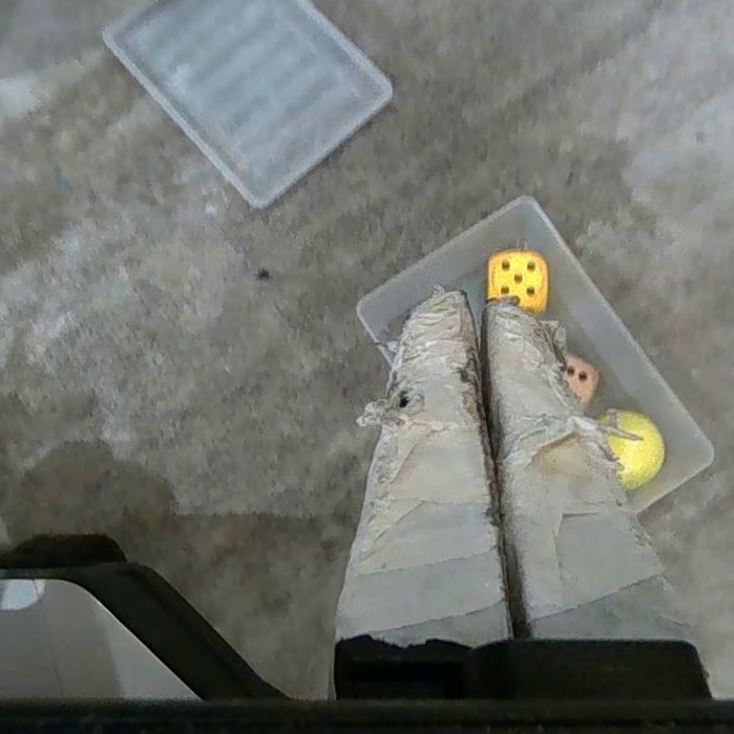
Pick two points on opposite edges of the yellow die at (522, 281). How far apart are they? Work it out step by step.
Real span ≈ 5.1 cm
Opposite edges: (488, 281), (547, 281)
Span in pixels = 547 - 488 = 59 px
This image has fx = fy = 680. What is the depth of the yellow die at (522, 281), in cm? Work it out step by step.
Depth = focal length · real span / span in pixels = 680 · 5.1 / 59 = 58.8 cm
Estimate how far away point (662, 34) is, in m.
0.68
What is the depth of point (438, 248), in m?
0.66
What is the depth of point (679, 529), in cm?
60.0
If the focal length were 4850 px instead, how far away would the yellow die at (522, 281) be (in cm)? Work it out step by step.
Depth = focal length · real span / span in pixels = 4850 · 5.1 / 59 = 419.2 cm
